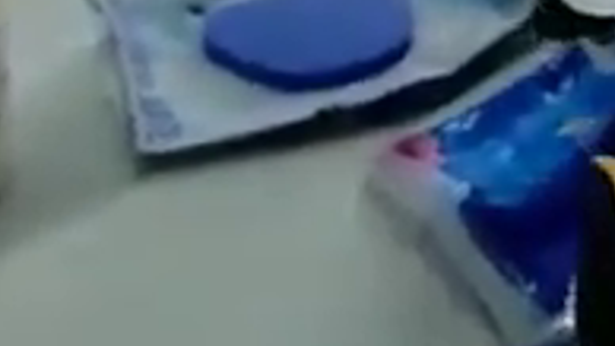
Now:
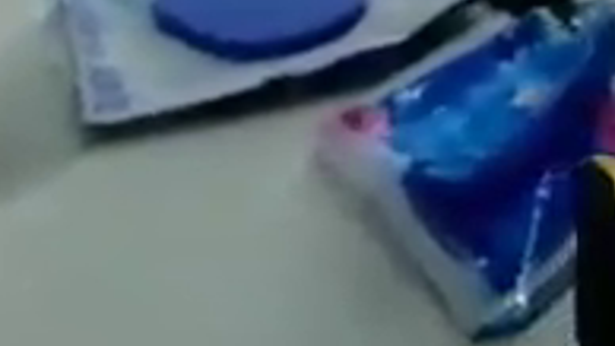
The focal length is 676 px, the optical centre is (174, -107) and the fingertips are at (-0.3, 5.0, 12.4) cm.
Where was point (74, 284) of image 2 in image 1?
[128, 312]
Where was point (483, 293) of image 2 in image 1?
[534, 317]
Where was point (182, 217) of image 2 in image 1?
[236, 246]
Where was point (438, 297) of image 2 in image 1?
[491, 322]
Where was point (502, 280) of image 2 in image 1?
[552, 304]
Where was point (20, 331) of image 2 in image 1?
out of view
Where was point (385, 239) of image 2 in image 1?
[440, 267]
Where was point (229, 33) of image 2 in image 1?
[278, 63]
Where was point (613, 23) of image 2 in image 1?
out of view
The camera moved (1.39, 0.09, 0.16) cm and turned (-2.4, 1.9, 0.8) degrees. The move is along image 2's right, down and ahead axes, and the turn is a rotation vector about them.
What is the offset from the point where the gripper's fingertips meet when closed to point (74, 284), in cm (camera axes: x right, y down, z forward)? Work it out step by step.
In image 1: (128, 312)
Lens distortion: too large to triangulate
Depth ≈ 19.8 cm
Right of the camera ≈ -3.4 cm
Down from the camera ≈ 13.1 cm
Offset = (right, down, depth) - fingertips = (-3.4, 13.1, 19.8) - (-0.3, 5.0, 12.4) = (-3.1, 8.1, 7.4) cm
Between the fingers? no
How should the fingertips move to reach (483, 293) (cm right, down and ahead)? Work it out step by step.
In image 1: (534, 317)
Lens distortion: too large to triangulate
Depth ≈ 16.6 cm
Right of the camera ≈ 9.5 cm
Down from the camera ≈ 12.3 cm
Offset = (right, down, depth) - fingertips = (9.5, 12.3, 16.6) - (-0.3, 5.0, 12.4) = (9.8, 7.3, 4.2) cm
Between the fingers? no
